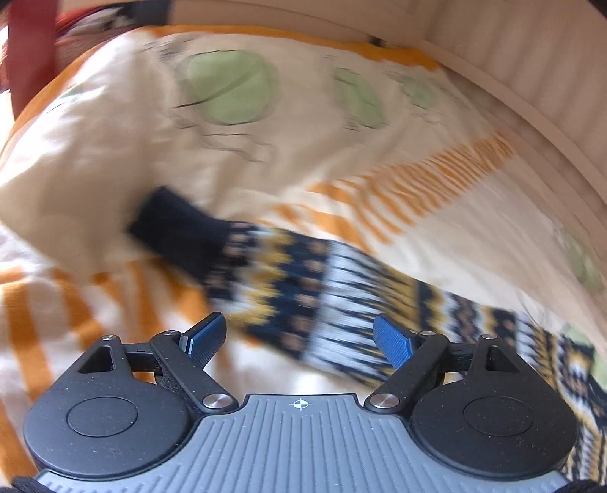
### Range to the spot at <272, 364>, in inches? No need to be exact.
6 in.

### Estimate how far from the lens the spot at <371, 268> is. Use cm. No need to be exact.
22 cm.

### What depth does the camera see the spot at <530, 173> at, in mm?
690 mm.

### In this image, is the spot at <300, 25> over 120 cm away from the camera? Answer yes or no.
No.

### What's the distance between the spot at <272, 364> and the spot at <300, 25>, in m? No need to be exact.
0.75 m.

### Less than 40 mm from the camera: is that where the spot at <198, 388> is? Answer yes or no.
No.

